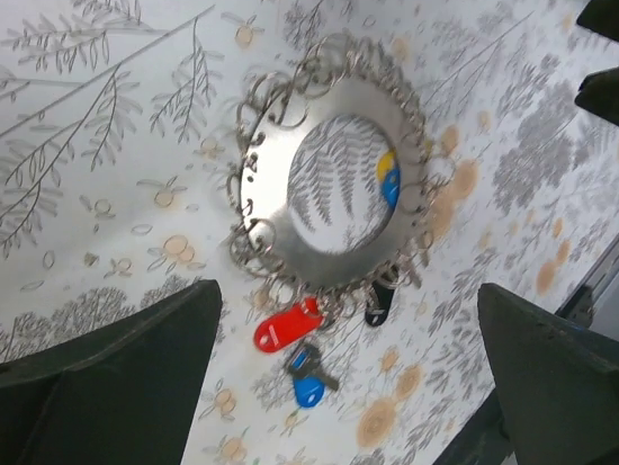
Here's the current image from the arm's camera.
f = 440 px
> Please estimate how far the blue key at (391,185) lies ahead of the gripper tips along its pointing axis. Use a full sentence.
For the fingertips to be even with the blue key at (391,185), the arm must advance 13.7 centimeters.
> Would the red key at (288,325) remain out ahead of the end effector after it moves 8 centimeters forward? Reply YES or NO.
NO.
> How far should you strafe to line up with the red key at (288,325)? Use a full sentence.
Lining my fingers up with the red key at (288,325) takes a sideways move of 3.7 centimeters left.
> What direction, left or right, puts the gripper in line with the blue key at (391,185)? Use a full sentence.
With the gripper as reference, the blue key at (391,185) sits to the right.
